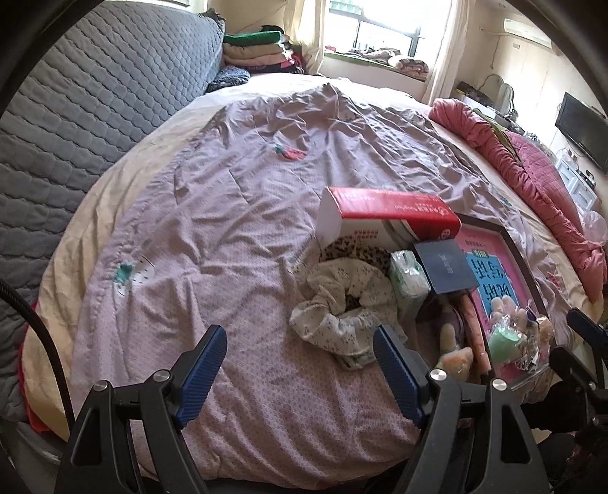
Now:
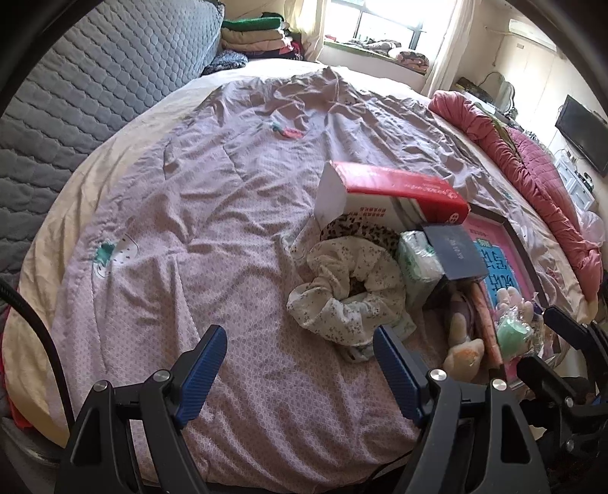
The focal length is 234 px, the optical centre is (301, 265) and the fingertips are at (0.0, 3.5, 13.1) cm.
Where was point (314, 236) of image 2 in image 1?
[314, 257]
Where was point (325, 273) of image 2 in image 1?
[322, 292]
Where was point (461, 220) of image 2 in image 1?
[453, 235]
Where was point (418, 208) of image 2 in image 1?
[409, 228]
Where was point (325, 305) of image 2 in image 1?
[323, 320]
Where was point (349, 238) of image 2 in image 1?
[345, 259]
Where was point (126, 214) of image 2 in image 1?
[142, 237]
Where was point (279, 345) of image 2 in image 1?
[283, 355]
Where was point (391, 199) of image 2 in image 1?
[382, 221]
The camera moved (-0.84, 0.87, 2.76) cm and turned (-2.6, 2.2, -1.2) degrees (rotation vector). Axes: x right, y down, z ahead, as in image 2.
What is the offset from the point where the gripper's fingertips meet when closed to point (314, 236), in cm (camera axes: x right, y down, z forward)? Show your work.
Same point in image 1: (314, 257)
Lens distortion: too large to triangulate
Estimated depth ≈ 26.0 cm
Right of the camera = (x - centre x) * depth / focal length = (314 - 301) * 26.0 / 234 = 1.4 cm
Down from the camera = (y - centre y) * depth / focal length = (236 - 265) * 26.0 / 234 = -3.2 cm
Offset = (right, down, depth) - fingertips = (1.4, -3.2, 26.0) - (0.0, 3.5, 13.1) = (1.4, -6.7, 12.9) cm
If I closed now, would that point be between the fingertips? no
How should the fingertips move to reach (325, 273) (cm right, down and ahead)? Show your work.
Same point in image 1: (322, 292)
Lens distortion: too large to triangulate
Estimated depth ≈ 19.4 cm
Right of the camera = (x - centre x) * depth / focal length = (325 - 301) * 19.4 / 234 = 2.0 cm
Down from the camera = (y - centre y) * depth / focal length = (273 - 265) * 19.4 / 234 = 0.7 cm
Offset = (right, down, depth) - fingertips = (2.0, 0.7, 19.4) - (0.0, 3.5, 13.1) = (2.0, -2.8, 6.3) cm
If I closed now, would that point be between the fingertips? no
